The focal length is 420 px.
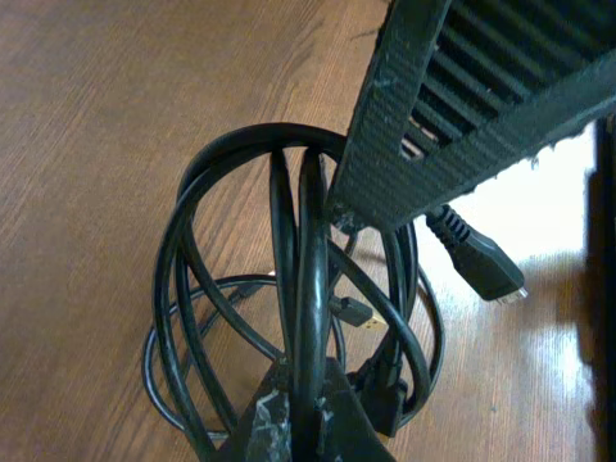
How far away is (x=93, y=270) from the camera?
33.1 cm

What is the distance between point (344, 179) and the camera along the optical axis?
0.085 m

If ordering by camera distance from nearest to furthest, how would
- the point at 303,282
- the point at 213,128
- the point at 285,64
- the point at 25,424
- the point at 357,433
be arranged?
the point at 357,433, the point at 303,282, the point at 25,424, the point at 213,128, the point at 285,64

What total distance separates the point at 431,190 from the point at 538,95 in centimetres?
2.6

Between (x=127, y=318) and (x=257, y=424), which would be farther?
(x=127, y=318)

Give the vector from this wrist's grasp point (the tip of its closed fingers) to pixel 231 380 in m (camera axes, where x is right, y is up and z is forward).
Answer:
(-0.056, -0.076, 0.211)

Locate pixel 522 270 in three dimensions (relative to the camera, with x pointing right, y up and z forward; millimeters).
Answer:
(189, -34, 362)

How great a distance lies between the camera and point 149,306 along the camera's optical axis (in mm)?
323

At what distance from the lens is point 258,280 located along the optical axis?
1.096ft

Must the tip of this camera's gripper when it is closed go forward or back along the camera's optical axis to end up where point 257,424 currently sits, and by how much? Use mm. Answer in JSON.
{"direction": "back", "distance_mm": 31}

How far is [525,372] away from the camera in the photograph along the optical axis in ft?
1.068

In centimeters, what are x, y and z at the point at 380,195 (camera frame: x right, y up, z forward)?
(1.5, 0.7, 8.4)

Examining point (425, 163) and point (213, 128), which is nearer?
point (425, 163)

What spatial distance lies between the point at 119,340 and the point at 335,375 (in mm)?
277

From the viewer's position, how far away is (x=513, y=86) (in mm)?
77

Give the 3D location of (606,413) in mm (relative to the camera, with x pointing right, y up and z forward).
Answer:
(233, -143, 318)

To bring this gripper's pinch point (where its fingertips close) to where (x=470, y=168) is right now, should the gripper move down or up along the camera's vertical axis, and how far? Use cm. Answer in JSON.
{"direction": "up", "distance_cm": 4.6}

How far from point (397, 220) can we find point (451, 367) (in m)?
0.278

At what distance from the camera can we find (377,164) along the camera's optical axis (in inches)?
3.26

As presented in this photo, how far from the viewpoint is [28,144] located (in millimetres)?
372

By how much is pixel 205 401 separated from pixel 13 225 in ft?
0.703

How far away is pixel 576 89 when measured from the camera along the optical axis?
7.5cm

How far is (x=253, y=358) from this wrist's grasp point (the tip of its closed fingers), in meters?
0.231

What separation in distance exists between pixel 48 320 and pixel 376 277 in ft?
0.841

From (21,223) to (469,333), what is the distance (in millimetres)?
376

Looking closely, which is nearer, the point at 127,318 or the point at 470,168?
the point at 470,168

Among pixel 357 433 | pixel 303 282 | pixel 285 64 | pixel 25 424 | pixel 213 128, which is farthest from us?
pixel 285 64
